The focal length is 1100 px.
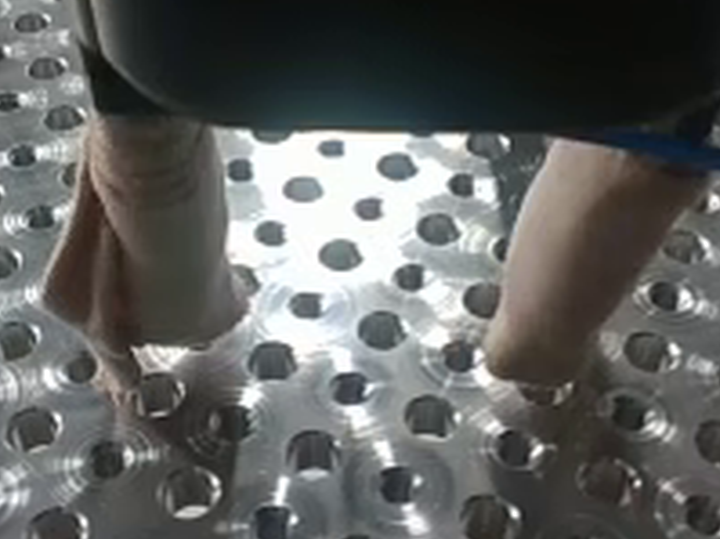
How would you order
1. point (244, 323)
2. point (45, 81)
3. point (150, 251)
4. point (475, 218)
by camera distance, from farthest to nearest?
point (45, 81)
point (475, 218)
point (244, 323)
point (150, 251)

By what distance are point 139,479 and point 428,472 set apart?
44 mm

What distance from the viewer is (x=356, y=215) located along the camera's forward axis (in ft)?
0.689

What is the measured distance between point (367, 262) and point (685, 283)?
0.185ft

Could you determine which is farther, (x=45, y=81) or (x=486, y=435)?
(x=45, y=81)

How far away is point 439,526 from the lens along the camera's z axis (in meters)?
0.161

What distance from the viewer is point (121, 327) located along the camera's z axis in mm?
155

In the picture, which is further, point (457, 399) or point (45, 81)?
point (45, 81)

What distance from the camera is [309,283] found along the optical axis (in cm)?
19.7

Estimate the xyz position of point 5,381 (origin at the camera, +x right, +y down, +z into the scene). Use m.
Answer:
(-0.058, 0.018, 0.179)

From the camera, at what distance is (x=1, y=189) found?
213 millimetres

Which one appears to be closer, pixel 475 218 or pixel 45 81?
pixel 475 218

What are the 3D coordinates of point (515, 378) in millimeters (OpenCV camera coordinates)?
(25, 17, 178)

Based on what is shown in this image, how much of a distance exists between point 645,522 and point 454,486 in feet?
0.091

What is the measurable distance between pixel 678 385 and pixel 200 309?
0.080 metres

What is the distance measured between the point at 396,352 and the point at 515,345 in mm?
23

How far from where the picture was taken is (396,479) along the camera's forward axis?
167mm

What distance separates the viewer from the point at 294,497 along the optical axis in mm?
165

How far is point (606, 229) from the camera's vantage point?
0.146 m

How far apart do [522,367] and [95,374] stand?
0.069 m

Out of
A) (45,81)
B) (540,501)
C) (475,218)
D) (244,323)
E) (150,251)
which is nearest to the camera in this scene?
(150,251)

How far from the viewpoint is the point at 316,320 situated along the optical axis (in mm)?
190

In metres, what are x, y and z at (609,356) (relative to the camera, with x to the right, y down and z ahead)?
(0.042, 0.014, 0.186)
